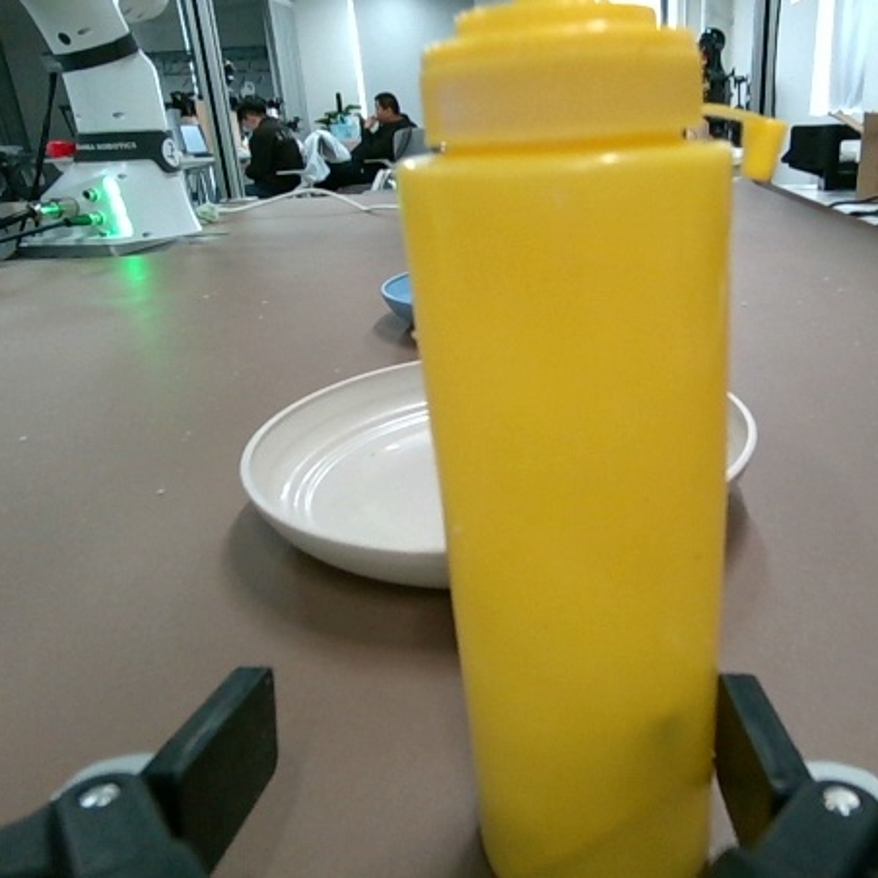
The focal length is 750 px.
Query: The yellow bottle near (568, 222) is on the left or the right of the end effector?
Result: right
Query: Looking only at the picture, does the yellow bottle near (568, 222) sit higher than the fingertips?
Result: yes
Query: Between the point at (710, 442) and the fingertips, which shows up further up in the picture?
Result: the point at (710, 442)
